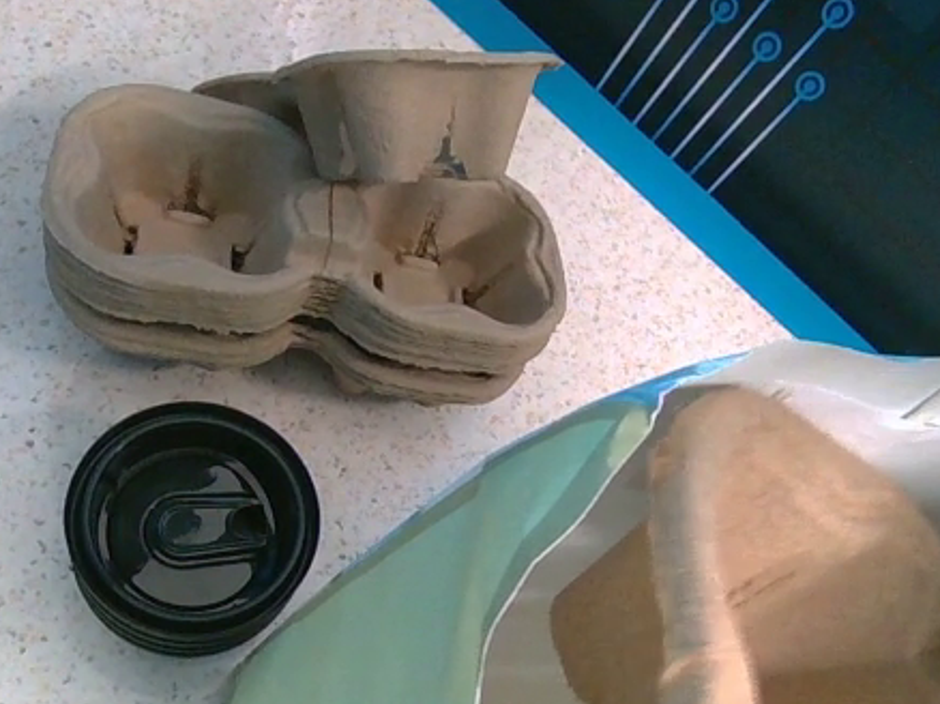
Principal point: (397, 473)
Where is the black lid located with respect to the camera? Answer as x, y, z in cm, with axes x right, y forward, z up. (-7.7, 32.0, -1.3)
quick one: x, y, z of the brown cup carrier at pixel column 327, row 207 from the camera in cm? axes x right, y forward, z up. (-2.8, 34.1, 10.9)
